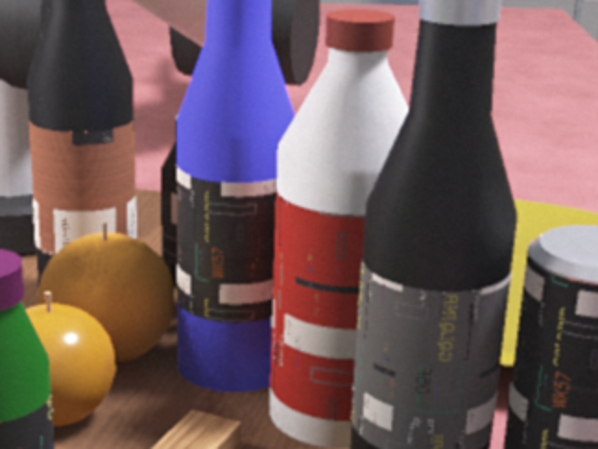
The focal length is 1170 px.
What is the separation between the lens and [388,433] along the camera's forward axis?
48.1 cm

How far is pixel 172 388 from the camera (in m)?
0.608

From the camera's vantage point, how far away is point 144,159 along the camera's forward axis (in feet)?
3.217

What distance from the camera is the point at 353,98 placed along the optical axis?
1.690 ft

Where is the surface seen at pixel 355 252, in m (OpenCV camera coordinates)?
(0.025, 0.012, 0.524)

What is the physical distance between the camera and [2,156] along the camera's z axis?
765 mm

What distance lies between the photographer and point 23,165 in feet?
2.531

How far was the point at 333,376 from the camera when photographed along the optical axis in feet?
1.792

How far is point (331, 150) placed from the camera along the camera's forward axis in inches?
20.22

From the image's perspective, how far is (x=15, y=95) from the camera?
0.754 m
